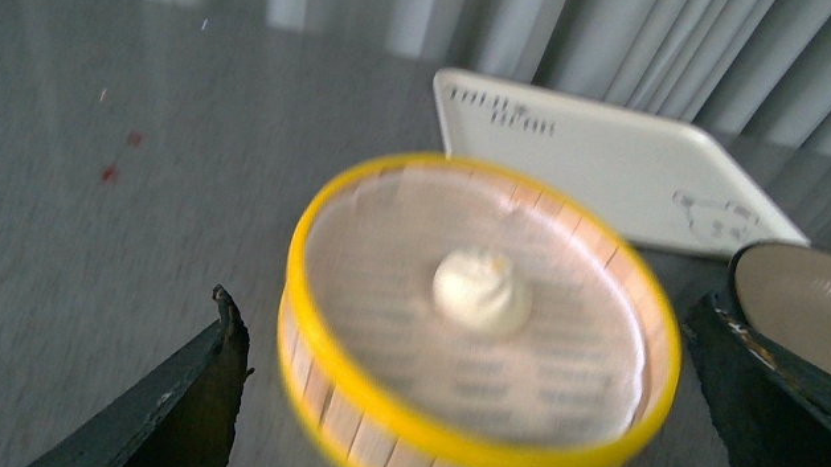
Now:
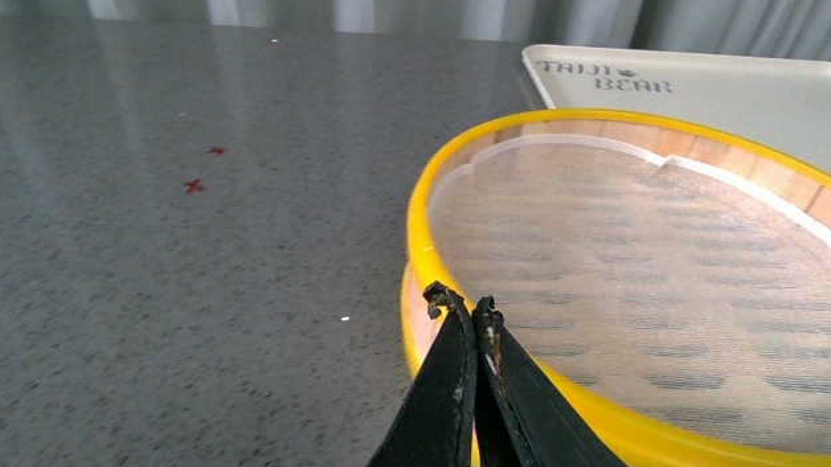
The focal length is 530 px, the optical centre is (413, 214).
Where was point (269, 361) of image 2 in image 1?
[162, 344]
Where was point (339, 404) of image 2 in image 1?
hidden
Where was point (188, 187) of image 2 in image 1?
[103, 173]
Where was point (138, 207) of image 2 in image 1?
[52, 188]
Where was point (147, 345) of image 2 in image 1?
[54, 322]
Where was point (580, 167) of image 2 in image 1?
[448, 204]
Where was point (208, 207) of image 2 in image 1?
[120, 196]
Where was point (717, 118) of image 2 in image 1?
[584, 163]
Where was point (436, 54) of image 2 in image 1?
[356, 64]
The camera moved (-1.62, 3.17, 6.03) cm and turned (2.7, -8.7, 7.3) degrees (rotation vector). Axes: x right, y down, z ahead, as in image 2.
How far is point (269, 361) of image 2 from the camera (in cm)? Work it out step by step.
Match in image 1: (162, 344)
Lens distortion: small
Corrected for the turn = (162, 344) rotated by (-2.7, 8.7, -7.3) degrees = (271, 388)
Parallax in y = 388 − 361 = 27 px
Pixels from centre = 388 − 214 = 174 px
Depth = (focal length × move down − pixels from centre × move ahead) / parallax = (530 × 3.17 − 174 × 6.03) / 27 = (1680.1 − 1049.22) / 27 = 630.88 / 27 = 23.4 cm
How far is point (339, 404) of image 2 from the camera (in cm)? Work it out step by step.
Match in image 1: hidden, so can't triangulate
Depth by eye ≈ 21.5 cm
